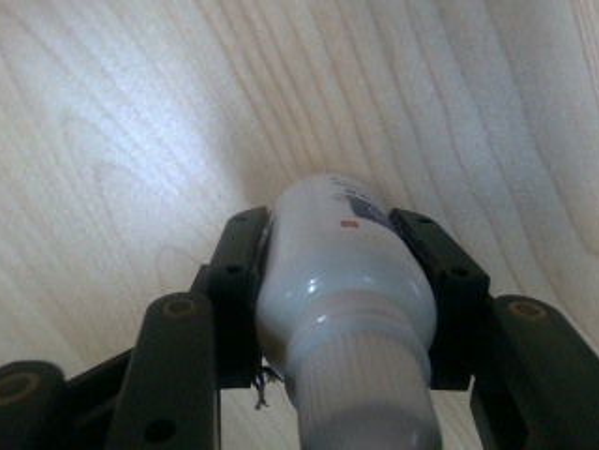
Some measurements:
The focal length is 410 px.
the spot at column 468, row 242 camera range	13.0 centimetres
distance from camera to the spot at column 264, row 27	10.4 centimetres
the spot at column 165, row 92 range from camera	10.7 centimetres
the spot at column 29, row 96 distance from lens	10.5 centimetres
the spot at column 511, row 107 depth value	11.6 centimetres
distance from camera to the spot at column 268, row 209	12.0 centimetres
